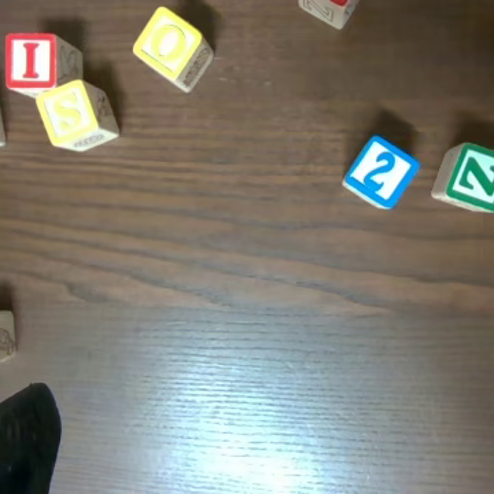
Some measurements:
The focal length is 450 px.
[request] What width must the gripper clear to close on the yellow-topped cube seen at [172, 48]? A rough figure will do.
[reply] About 4 cm.
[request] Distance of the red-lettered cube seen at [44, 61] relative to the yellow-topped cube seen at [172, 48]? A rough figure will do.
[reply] About 7 cm.
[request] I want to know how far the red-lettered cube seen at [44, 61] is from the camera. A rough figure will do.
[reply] About 25 cm.
